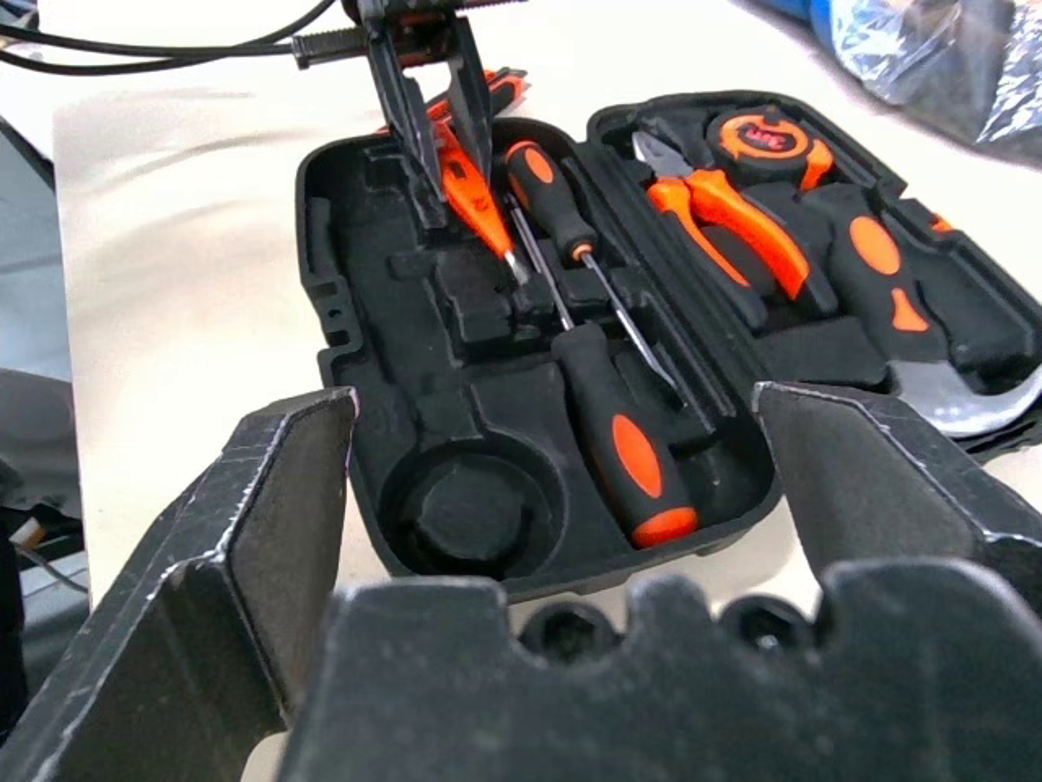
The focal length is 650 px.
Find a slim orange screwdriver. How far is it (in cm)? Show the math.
Location: (472, 199)
Endpoints: (461, 217), (493, 194)
Apparent size = √((493 − 461)² + (217 − 194)²) = 39 px
Real size ≈ 1.8 cm
Distance = focal length × real size ÷ apparent size = 650 × 1.8 ÷ 39 = 30.0 cm
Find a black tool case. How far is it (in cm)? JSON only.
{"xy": [472, 471], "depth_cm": 21.6}
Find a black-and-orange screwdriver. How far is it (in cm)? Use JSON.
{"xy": [645, 489], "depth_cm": 21.0}
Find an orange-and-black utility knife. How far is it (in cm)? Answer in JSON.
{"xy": [718, 204], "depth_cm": 30.5}
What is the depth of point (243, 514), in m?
0.06
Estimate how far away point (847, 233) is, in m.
0.29
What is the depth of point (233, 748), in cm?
6.2
